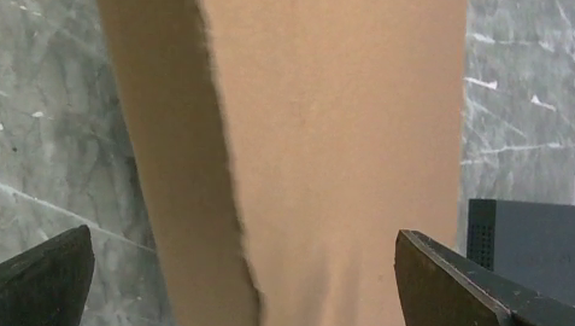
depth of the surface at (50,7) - 245 mm.
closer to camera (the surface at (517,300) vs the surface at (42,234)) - The surface at (517,300).
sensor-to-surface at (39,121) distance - 241 mm.
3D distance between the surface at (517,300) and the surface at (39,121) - 221 mm.
